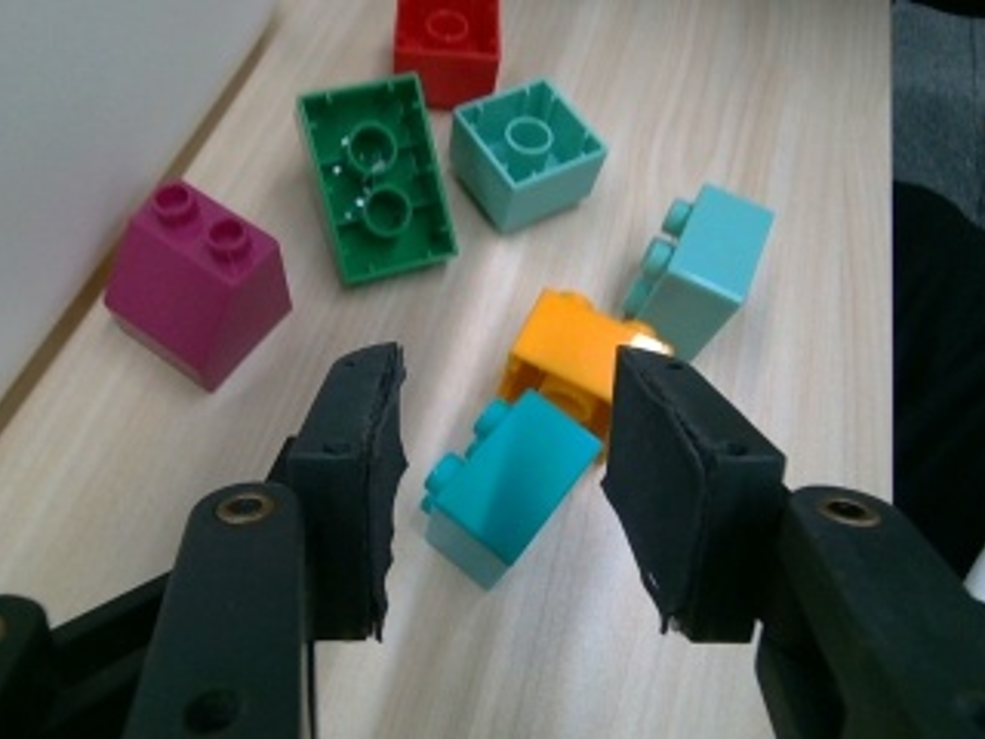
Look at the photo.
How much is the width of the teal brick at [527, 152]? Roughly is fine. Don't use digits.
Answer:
Four centimetres
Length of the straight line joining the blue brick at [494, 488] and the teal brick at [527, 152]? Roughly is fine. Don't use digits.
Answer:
Ten centimetres
